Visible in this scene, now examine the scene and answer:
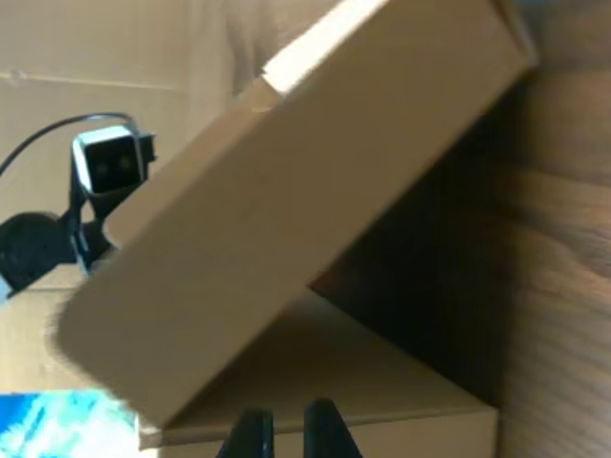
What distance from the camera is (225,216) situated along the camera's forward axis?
0.118 metres

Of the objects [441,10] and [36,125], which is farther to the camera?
[36,125]

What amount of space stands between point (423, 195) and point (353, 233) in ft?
0.227

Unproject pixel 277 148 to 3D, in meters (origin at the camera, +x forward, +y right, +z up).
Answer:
(0.119, -0.007, 0.018)

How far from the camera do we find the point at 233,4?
548 mm

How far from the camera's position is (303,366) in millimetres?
176

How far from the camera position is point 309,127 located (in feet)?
0.398

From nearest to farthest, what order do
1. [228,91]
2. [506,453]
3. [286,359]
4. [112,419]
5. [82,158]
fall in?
[506,453] → [286,359] → [82,158] → [228,91] → [112,419]

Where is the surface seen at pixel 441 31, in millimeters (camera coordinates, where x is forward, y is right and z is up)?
(131, 33, 48)

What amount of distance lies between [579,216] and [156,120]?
961 mm

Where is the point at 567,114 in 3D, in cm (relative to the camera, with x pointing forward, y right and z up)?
(13.2, 6.3, 2.8)

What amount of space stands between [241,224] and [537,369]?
86mm

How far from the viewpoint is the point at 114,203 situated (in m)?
0.402

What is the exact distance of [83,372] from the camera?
0.112 metres

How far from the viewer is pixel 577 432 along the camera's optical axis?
4.99 inches

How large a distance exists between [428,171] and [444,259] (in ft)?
0.106

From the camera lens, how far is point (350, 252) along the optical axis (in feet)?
0.843

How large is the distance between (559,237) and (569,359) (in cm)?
3.0

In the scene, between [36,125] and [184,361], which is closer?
[184,361]

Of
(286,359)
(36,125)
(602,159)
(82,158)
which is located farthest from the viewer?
(36,125)

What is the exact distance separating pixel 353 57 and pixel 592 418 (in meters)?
0.099

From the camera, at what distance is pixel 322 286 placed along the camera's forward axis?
29.1cm
